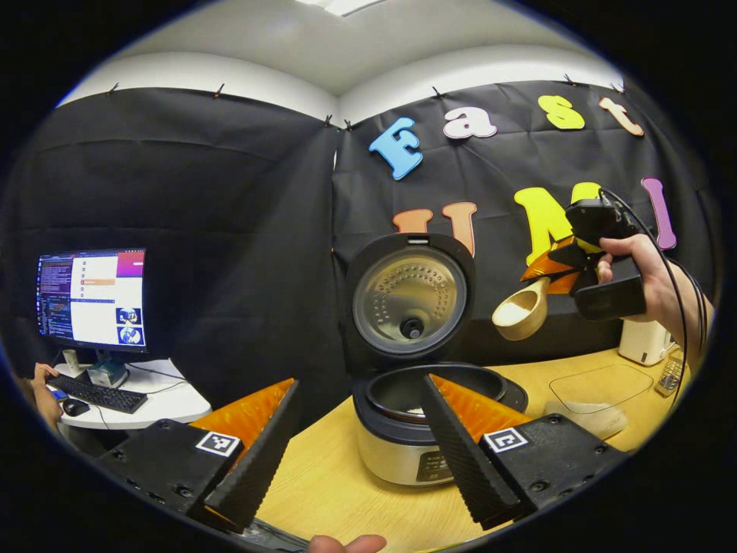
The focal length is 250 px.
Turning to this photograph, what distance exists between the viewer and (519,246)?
65.8 cm

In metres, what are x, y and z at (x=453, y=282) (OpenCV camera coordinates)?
(0.140, 0.011, 0.385)

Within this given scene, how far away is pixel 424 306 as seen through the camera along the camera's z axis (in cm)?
39.8

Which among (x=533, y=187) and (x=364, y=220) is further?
(x=364, y=220)

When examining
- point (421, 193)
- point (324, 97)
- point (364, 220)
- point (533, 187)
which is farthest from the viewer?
point (324, 97)

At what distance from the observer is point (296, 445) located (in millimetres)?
322

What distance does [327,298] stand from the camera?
978 millimetres

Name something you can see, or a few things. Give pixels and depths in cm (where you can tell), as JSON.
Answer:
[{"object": "wooden spoon", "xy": [523, 311]}, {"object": "wooden table", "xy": [327, 491]}, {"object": "rice cooker", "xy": [423, 431], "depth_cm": 20.4}]

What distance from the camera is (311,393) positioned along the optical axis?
86.0 centimetres

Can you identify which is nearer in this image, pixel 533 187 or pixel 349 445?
pixel 349 445

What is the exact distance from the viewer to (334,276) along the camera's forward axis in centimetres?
101.6

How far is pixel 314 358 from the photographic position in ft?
2.947

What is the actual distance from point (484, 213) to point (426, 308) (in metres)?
0.539

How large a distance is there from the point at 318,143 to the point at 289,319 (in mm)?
957

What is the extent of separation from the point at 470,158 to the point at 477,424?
0.950 meters

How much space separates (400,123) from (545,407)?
1.272 meters

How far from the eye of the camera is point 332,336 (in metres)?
0.955

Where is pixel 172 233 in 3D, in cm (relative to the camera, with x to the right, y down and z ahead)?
(-65.4, -16.5, 60.7)
